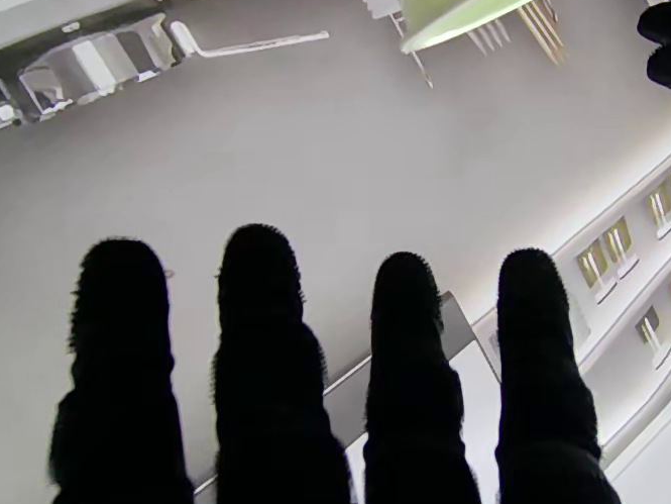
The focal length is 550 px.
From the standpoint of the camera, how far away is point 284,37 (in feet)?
1.516

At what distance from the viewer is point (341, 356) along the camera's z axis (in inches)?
18.77

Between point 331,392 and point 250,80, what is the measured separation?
26.9 centimetres

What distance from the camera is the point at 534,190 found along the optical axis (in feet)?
1.817

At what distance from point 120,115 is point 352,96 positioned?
0.189m

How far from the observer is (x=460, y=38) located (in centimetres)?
52.0

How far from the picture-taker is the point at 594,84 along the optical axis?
0.586 m

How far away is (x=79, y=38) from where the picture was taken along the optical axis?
0.415 metres

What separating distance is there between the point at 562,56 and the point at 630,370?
0.378 metres

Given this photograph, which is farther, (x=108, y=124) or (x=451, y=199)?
(x=451, y=199)

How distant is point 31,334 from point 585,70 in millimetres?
582

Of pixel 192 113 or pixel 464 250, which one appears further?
pixel 464 250

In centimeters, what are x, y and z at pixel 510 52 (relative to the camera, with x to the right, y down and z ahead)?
(18.0, -20.6, 54.2)

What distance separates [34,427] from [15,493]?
0.044 m

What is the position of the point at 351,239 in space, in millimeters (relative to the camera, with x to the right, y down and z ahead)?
(16, -11, 480)

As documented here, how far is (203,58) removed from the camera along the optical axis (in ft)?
1.450

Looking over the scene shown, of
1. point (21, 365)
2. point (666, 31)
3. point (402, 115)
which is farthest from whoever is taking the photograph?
point (402, 115)

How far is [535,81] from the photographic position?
1.818 feet

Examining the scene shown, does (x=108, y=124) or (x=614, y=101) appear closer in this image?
(x=108, y=124)

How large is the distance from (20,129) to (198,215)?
0.443 feet

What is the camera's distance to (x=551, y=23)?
56.4 cm

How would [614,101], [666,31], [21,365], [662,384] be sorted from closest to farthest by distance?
[666,31] < [21,365] < [614,101] < [662,384]

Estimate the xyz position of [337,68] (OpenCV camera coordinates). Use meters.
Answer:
(0.003, -0.162, 0.477)
